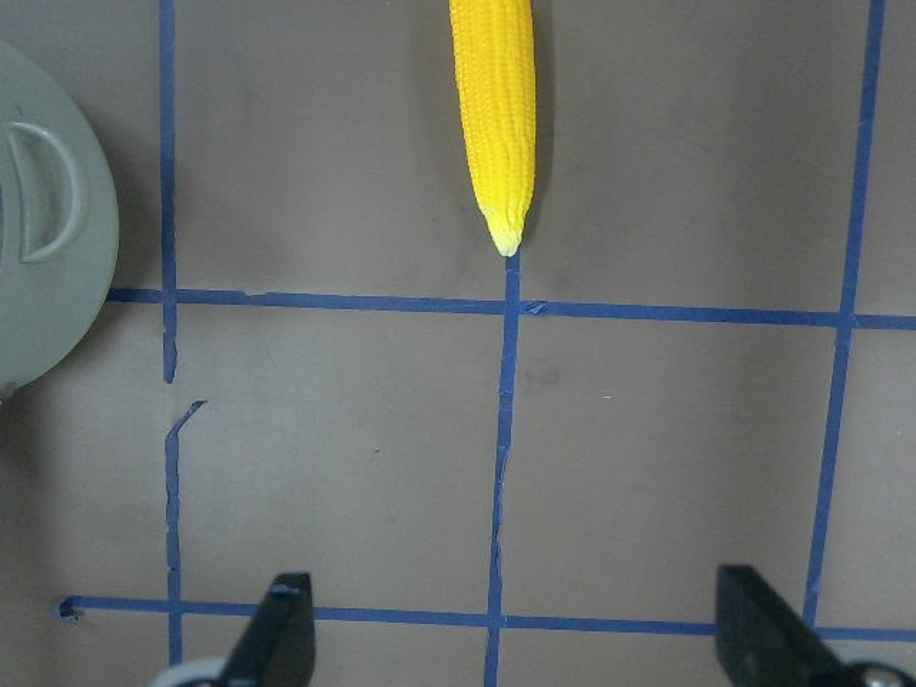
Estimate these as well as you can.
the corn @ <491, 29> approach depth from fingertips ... 10.5 in
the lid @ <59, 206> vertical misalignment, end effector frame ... up by 4.4 in
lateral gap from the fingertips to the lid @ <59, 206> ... left by 9.2 in
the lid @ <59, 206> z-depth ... 14.3 in
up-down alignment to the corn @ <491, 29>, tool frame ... up by 8.8 in
